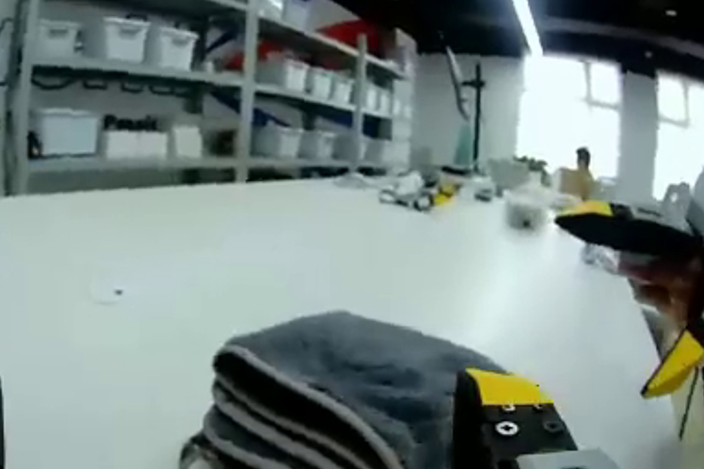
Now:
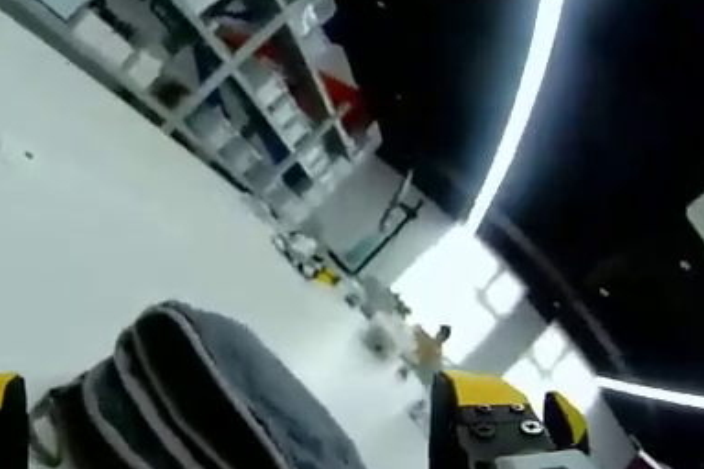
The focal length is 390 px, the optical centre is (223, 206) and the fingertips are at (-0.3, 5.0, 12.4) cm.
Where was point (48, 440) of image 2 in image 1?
out of view
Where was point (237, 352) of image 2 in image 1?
[307, 341]
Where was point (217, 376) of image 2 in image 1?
[274, 374]
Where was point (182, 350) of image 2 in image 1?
[246, 369]
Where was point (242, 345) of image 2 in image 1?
[314, 331]
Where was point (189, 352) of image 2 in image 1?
[250, 368]
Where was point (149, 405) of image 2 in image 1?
[246, 416]
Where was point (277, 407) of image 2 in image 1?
[362, 363]
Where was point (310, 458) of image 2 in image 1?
[403, 392]
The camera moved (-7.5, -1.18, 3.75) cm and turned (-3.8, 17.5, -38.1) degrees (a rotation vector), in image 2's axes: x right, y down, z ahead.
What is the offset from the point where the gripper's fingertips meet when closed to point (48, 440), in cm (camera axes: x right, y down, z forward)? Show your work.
Match in image 1: out of view, so can't triangulate
Depth by eye ≈ 13.2 cm
Right of the camera ≈ -7.5 cm
Down from the camera ≈ 10.0 cm
Offset = (right, down, depth) - fingertips = (-7.5, 10.0, 13.2) - (-0.3, 5.0, 12.4) = (-7.2, 5.0, 0.8) cm
Between the fingers? no
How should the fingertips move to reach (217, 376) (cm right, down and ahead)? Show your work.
Match in image 1: (274, 374)
Lens distortion: small
With the camera's turn undone = (274, 374) rotated by (3.8, -17.5, 38.1) degrees = (53, 310)
Parallax in x = 53 - 217 = -164 px
Pixels from centre = 53 - 223 = -170 px
Depth = (focal length * move right - pixels from centre * move ahead) / parallax = (390 * (-7.5) - (-170) * 3.75) / (-164) = (-2925 - (-637.5)) / (-164) = -2287.5 / (-164) = 13.9 cm
Right of the camera ≈ -0.2 cm
Down from the camera ≈ 6.5 cm
Offset = (right, down, depth) - fingertips = (-0.2, 6.5, 13.9) - (-0.3, 5.0, 12.4) = (0.1, 1.5, 1.5) cm
Between the fingers? maybe
